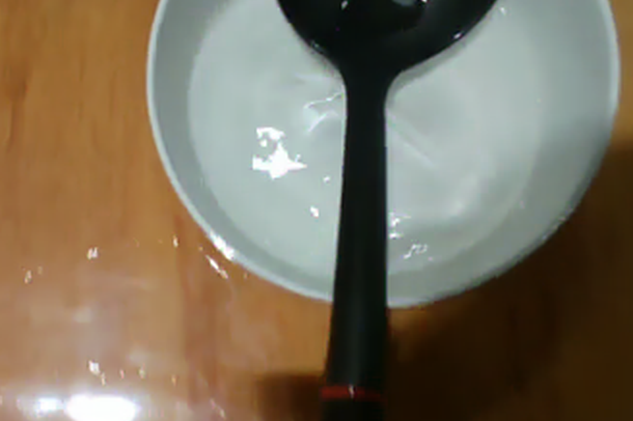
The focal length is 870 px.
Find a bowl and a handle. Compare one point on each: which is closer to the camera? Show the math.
Bowl: pixel (502, 111), depth ~ 39.0 cm
Handle: pixel (352, 394), depth ~ 30.1 cm
Compare the depths: 30.1 < 39.0
Answer: handle
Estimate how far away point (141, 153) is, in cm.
41.9
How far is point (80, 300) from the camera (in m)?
0.41
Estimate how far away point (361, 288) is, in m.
0.32
